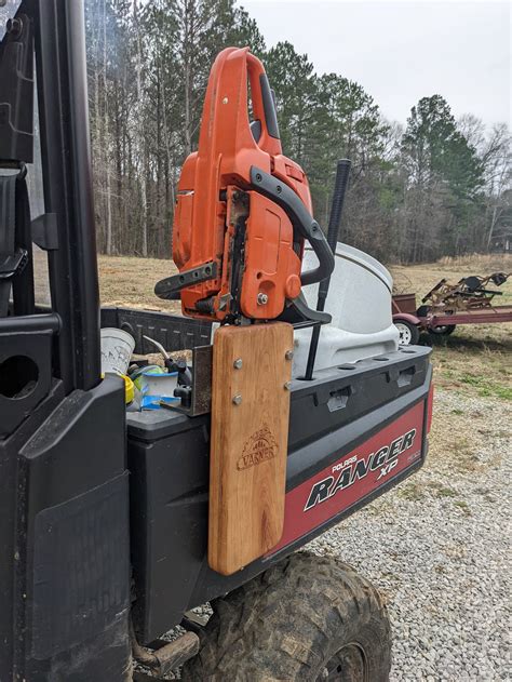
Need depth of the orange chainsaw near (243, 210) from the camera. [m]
1.460
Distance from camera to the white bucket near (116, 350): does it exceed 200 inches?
No
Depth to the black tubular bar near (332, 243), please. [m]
1.791
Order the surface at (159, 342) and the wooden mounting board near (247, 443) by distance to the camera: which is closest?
wooden mounting board near (247, 443)
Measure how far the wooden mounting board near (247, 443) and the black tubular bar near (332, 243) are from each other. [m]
0.528
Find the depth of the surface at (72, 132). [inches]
49.8
